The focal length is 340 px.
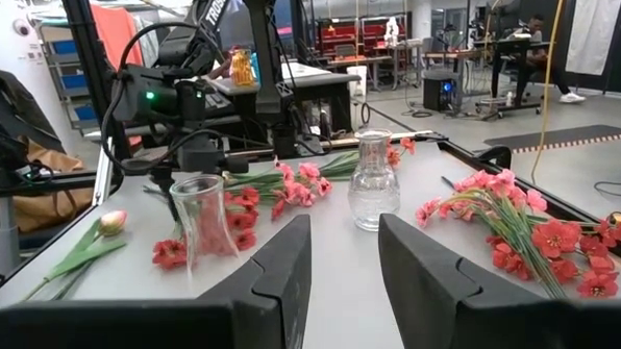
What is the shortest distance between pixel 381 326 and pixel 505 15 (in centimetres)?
540.4

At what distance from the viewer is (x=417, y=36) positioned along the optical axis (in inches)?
192.79

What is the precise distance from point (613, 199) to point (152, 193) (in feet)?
9.69

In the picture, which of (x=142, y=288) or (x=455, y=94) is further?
(x=455, y=94)

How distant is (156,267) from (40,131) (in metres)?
1.53

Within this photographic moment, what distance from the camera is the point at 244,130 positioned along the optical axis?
3.528 ft

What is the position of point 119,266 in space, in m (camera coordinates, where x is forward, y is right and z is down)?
(0.430, -0.246, 0.118)

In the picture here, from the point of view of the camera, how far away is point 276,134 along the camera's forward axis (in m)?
0.75

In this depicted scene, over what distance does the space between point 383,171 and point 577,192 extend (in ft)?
9.06

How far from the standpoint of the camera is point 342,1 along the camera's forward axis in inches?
183.63

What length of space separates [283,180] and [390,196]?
198 mm

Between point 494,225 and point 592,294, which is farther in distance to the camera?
point 494,225

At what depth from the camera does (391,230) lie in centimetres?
9.1

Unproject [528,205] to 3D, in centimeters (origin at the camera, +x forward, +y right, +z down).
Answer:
(45.1, 29.4, 4.2)

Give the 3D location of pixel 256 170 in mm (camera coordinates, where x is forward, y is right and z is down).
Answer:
(712, -113, -9)

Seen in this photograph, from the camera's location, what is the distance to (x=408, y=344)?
8.0cm

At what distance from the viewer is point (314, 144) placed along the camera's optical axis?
2.625ft

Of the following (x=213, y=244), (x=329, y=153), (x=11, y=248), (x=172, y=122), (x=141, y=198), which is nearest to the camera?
(x=213, y=244)

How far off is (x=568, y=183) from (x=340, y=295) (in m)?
3.02

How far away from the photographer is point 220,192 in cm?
28.0

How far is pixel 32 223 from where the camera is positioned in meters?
1.29

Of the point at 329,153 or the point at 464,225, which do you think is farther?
the point at 329,153

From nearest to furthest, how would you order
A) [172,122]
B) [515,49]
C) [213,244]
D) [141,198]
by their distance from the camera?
1. [213,244]
2. [172,122]
3. [141,198]
4. [515,49]
